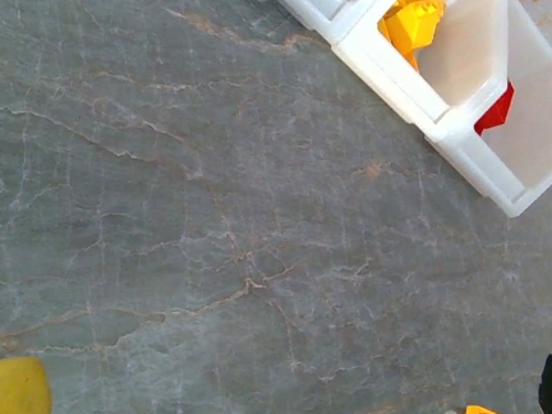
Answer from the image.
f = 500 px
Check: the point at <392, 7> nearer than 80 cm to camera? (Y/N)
Y
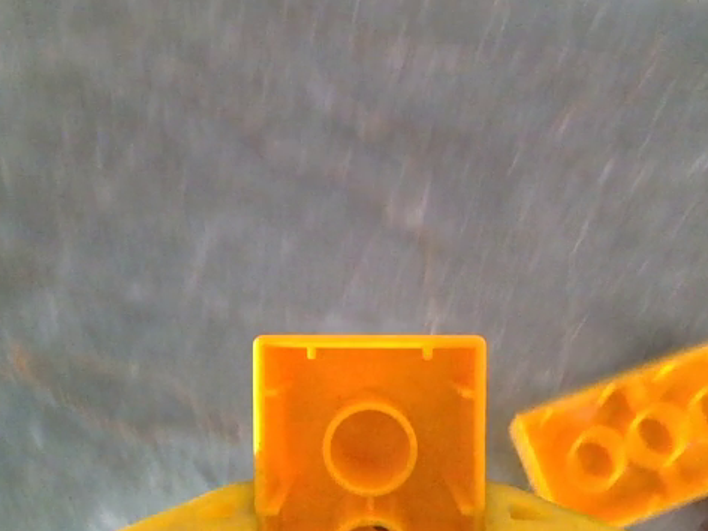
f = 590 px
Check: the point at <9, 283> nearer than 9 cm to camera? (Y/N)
N
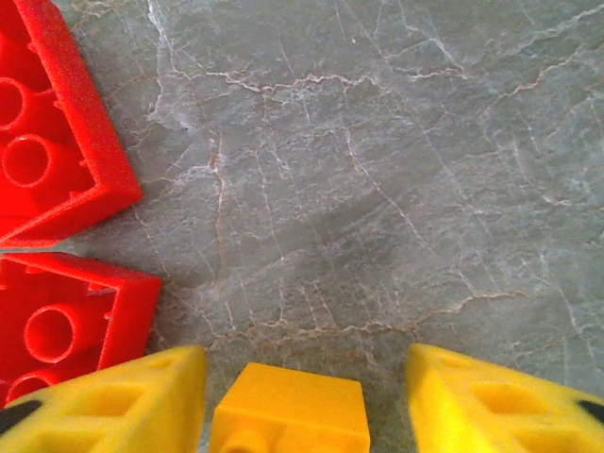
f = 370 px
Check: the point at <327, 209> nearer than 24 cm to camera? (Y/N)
Y
